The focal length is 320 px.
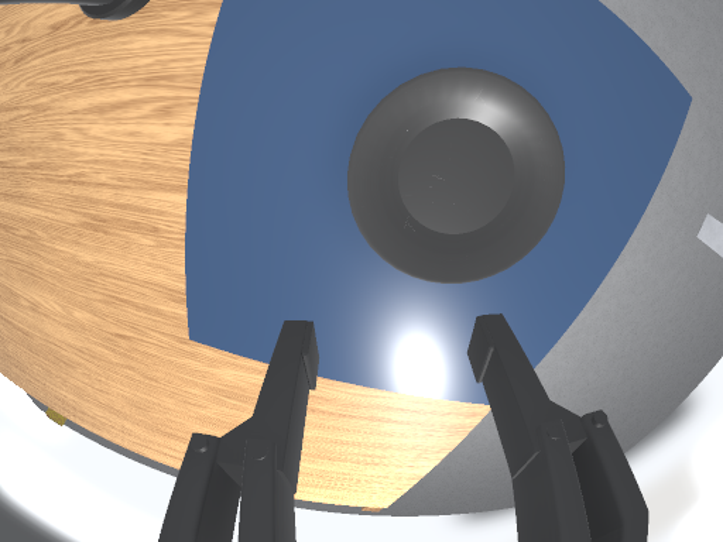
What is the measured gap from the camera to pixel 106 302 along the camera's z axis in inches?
11.43

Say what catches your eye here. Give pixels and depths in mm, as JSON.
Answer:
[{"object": "plate", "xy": [455, 175], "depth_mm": 208}]

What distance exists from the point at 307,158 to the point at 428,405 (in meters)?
0.318

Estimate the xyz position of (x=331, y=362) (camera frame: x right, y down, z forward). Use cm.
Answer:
(-3.2, 9.5, 31.9)

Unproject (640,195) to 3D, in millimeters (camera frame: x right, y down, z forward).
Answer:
(259, -70, 207)

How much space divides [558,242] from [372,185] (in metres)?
0.171

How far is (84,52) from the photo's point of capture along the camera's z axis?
0.146 metres

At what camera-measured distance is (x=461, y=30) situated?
6.15 inches

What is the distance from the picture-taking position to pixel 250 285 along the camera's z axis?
0.879 feet

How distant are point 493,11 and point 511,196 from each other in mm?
136

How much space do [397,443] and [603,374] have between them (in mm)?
2197

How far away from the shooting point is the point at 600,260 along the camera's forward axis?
9.68 inches

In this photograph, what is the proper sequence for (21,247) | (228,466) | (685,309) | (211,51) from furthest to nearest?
1. (685,309)
2. (21,247)
3. (211,51)
4. (228,466)

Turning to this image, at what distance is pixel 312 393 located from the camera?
0.354m

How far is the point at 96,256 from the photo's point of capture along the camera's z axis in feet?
0.838

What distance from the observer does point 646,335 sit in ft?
5.020

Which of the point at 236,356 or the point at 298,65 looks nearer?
the point at 298,65

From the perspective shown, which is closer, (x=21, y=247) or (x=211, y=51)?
(x=211, y=51)
